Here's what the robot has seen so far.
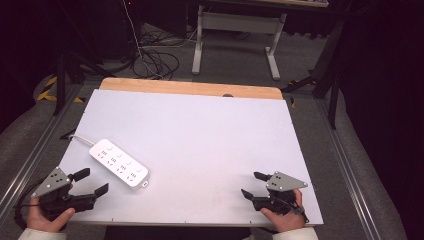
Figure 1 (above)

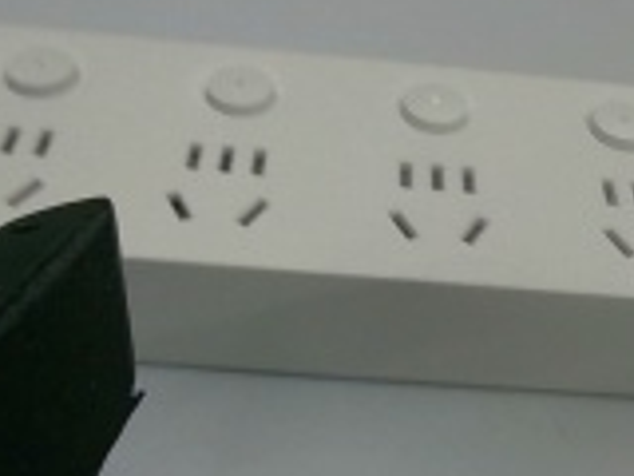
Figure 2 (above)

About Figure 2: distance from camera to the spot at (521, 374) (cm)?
About 17.1cm
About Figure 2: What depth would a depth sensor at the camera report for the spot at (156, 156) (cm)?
About 17.6cm
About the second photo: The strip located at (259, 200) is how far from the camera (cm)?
About 16.8cm
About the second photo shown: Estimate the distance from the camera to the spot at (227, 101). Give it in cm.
About 18.6cm
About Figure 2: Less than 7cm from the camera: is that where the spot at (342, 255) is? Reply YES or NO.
NO
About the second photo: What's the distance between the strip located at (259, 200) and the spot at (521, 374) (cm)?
About 6.3cm
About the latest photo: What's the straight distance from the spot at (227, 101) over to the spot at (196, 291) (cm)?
About 4.6cm
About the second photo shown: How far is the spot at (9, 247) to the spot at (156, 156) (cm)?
About 8.5cm
